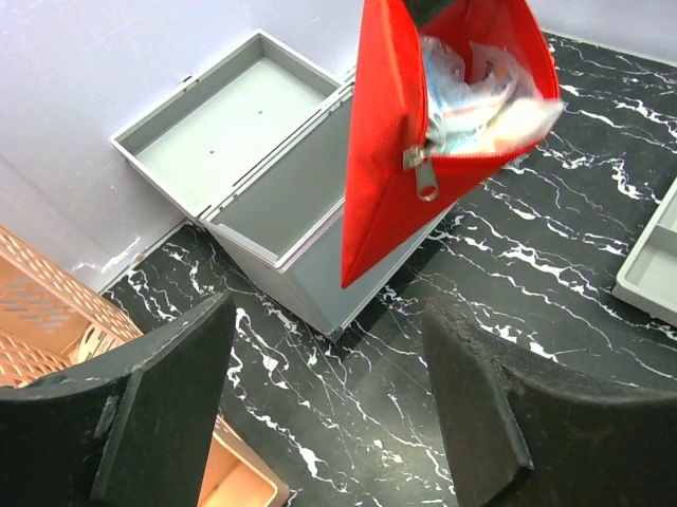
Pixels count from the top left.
Does the hand's line of travel pass the red pouch at a distance of 4 cm or less?
1. No
2. Yes

2.

Question for the scene: gripper goes 8 cm ahead in its facing direction — is the red pouch still beyond it?
1. No
2. Yes

1.

